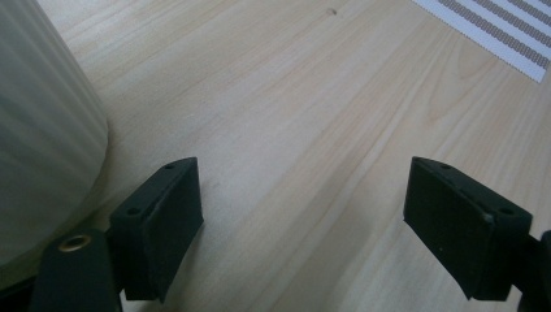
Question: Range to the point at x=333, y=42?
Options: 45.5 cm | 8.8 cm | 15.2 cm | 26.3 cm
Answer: 15.2 cm

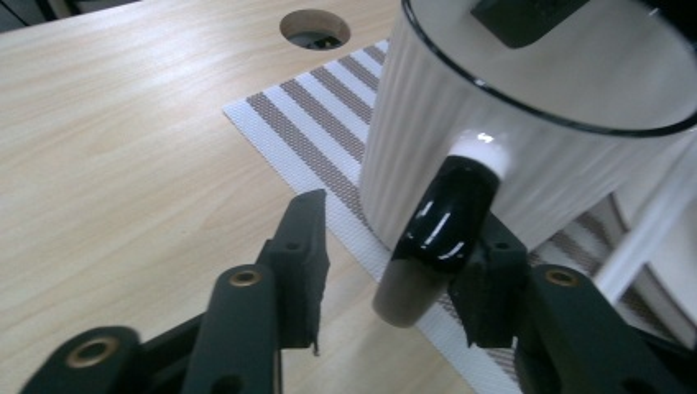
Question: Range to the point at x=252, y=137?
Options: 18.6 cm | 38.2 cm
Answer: 18.6 cm

